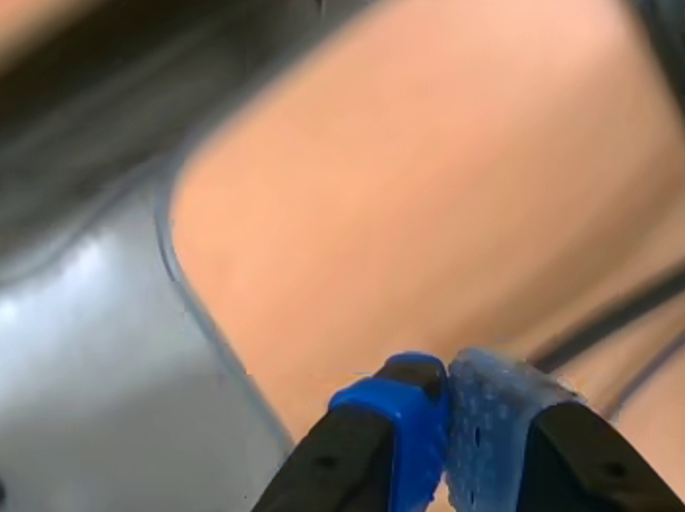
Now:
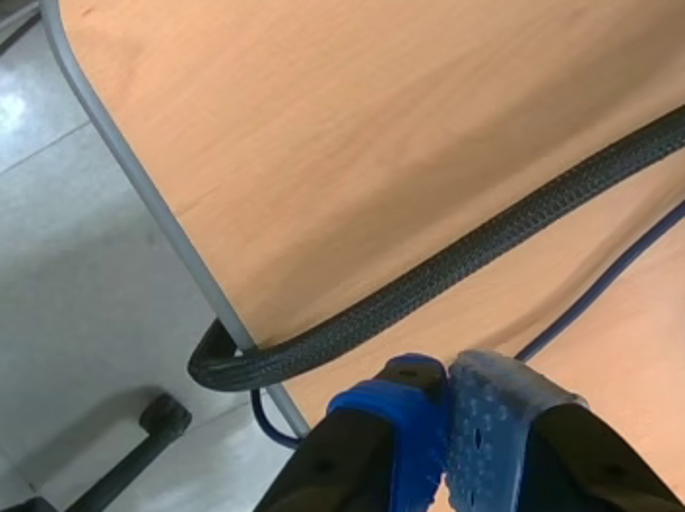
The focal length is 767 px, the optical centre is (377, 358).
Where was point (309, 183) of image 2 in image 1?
[359, 350]
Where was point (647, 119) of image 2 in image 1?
[626, 287]
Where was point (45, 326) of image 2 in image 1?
[123, 463]
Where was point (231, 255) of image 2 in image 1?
[299, 408]
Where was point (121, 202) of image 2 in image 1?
[191, 348]
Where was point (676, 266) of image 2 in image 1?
[666, 402]
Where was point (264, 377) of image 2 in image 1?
hidden
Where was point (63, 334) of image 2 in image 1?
[138, 470]
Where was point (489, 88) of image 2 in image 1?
[497, 271]
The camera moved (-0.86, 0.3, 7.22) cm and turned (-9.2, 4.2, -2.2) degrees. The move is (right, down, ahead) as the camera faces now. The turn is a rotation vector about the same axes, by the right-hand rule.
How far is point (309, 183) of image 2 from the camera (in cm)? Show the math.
Match in image 1: (359, 350)
Lens distortion: small
Corrected for the turn = (359, 350) rotated by (9.2, -4.2, 2.2) degrees = (304, 223)
Parallax in y = 223 - 183 = 40 px
Pixels from centre = 223 - 358 = -135 px
Depth = (focal length · move down - pixels from centre · move ahead) / parallax = (767 · 0.3 - (-135) · 7.22) / 40 = (230.1 - (-974.7)) / 40 = 1204.8 / 40 = 30.1 cm
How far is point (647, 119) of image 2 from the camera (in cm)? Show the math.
Match in image 1: (626, 287)
Lens distortion: small
Corrected for the turn = (626, 287) rotated by (9.2, -4.2, 2.2) degrees = (576, 171)
Parallax in x = 576 - 647 = -71 px
Pixels from centre = 576 - 377 = 199 px
Depth = (focal length · move right - pixels from centre · move ahead) / parallax = (767 · (-0.86) - 199 · 7.22) / (-71) = (-659.62 - 1436.78) / (-71) = -2096.4 / (-71) = 29.5 cm
